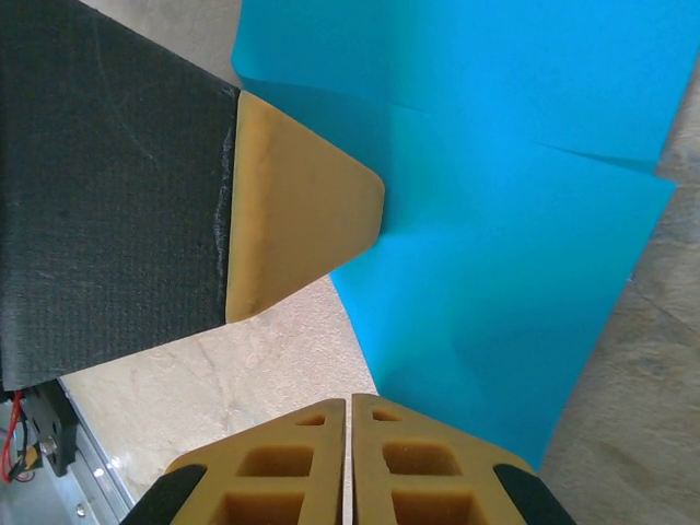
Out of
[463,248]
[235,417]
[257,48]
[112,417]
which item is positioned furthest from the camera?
[112,417]

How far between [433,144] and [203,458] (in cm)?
6.9

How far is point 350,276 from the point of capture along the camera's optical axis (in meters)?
0.10

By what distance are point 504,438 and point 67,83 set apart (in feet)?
0.32

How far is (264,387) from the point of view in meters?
0.14

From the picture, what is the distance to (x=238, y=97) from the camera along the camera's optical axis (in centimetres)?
6.2

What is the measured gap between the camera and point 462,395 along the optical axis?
0.09m

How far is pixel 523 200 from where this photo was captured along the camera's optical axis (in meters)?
0.08

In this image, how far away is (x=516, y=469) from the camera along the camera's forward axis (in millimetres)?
62

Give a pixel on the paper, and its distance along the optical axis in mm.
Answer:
(525, 219), 76 mm

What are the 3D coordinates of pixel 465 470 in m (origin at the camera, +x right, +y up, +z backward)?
(0.017, -0.031, -0.062)

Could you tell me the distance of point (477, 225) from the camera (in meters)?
0.08

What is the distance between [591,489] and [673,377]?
2.7 cm

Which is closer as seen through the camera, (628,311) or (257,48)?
(628,311)

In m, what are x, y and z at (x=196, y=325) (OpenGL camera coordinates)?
(-0.024, -0.010, -0.067)

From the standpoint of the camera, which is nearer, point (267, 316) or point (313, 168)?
point (313, 168)

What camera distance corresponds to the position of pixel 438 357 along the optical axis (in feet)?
0.31

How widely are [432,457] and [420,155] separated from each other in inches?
2.22
